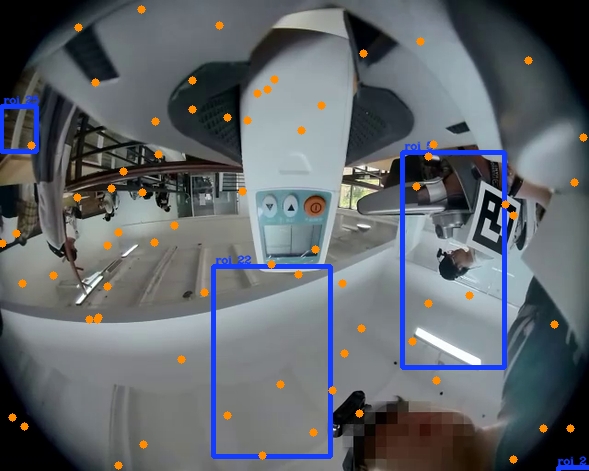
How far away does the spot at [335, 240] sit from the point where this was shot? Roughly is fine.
585 cm
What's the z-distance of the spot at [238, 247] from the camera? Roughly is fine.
611 cm
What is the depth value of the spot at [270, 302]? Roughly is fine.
134 cm
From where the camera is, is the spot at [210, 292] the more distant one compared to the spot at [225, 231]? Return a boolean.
false
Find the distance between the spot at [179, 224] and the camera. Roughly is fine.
495 cm
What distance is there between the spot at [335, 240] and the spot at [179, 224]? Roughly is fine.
682 cm
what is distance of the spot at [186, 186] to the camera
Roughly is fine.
503 cm
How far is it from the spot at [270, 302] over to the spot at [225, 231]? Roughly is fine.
567 cm
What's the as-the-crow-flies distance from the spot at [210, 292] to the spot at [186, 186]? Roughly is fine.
480 cm
